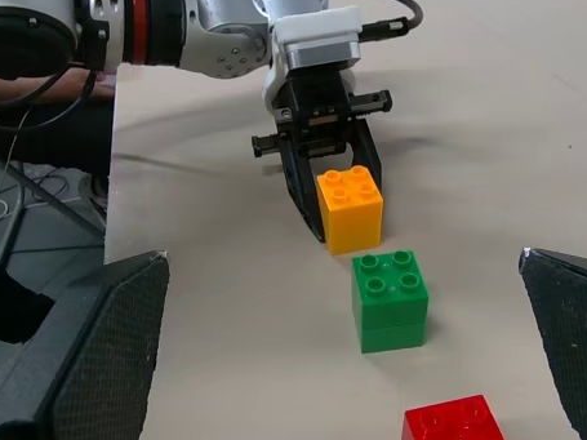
the depth at point (381, 340)?
A: 241 millimeters B: 140 millimeters
A

the depth at point (444, 355)?
A: 521 millimeters B: 242 millimeters
B

the depth at point (21, 365)?
A: 305 millimeters B: 104 millimeters C: 61 millimeters D: 178 millimeters
C

the depth at point (123, 223)?
A: 91 millimeters B: 342 millimeters C: 219 millimeters D: 141 millimeters
B

the depth at point (182, 155)?
A: 146 millimeters B: 399 millimeters C: 242 millimeters
B

the depth at point (511, 159)?
A: 354 millimeters B: 196 millimeters
A

Say the depth of point (72, 54).
A: 185 millimeters B: 311 millimeters
B

